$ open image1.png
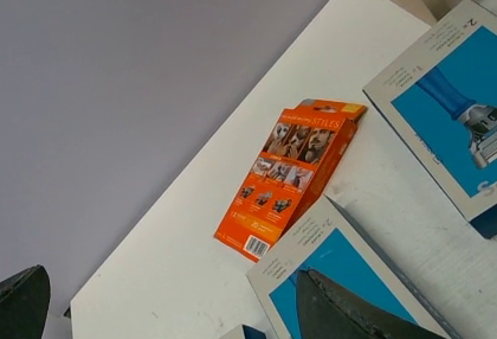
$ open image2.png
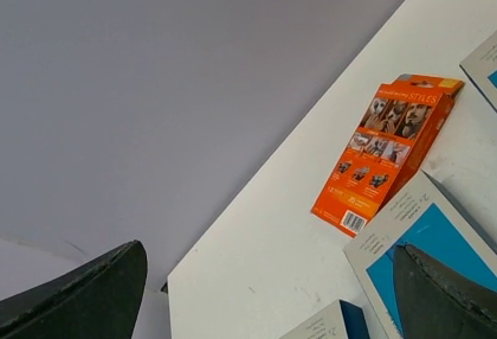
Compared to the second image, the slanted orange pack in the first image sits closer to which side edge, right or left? Left.
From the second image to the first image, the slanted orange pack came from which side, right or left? Right.
